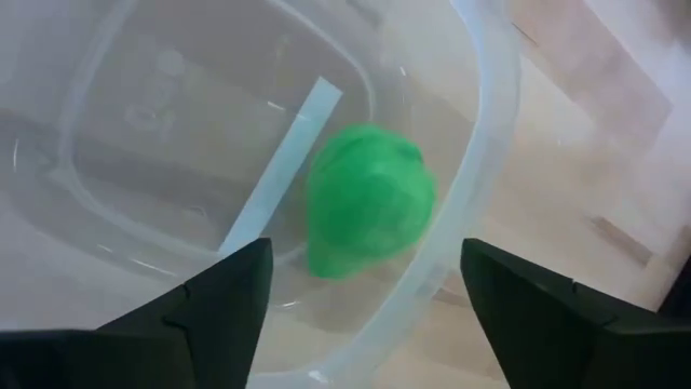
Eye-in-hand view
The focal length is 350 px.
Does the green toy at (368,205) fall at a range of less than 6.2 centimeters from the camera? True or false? False
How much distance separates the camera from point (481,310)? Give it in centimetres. 9.7 centimeters
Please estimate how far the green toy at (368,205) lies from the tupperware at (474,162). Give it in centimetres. 9.3 centimeters
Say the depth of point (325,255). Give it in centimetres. 16.6 centimeters
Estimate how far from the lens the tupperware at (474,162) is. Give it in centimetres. 20.4 centimeters
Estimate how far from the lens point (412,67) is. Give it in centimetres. 17.8 centimeters
